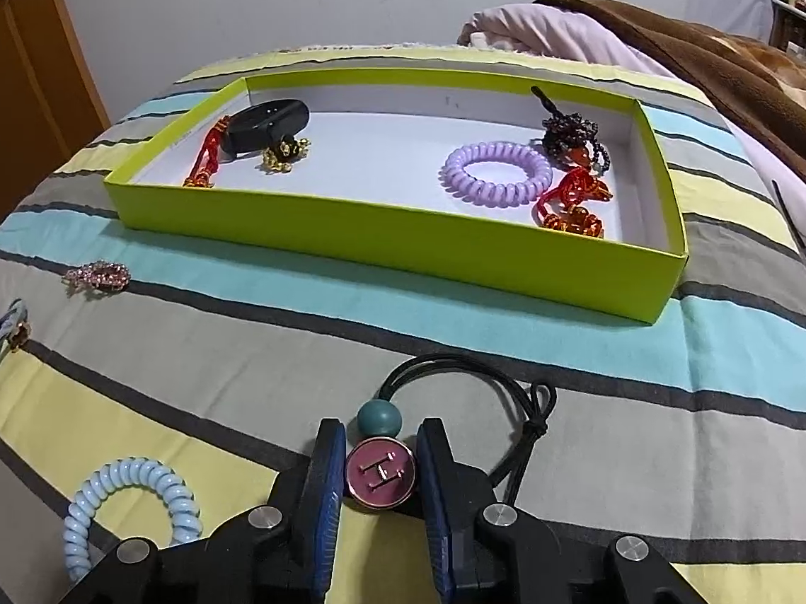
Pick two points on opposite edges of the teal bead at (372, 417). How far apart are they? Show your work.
Real size ~ 1.3 cm
Endpoints: (357, 417), (401, 417)
Size in the image = 401 - 357 = 44 px
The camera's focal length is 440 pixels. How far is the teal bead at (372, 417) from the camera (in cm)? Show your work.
Distance = focal length * real size / size in the image = 440 * 1.3 / 44 = 13.0 cm
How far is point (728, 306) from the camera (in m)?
0.135
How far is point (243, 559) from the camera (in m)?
0.066
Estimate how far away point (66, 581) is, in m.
0.099
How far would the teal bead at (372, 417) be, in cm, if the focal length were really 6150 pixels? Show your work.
Distance = focal length * real size / size in the image = 6150 * 1.3 / 44 = 181.7 cm
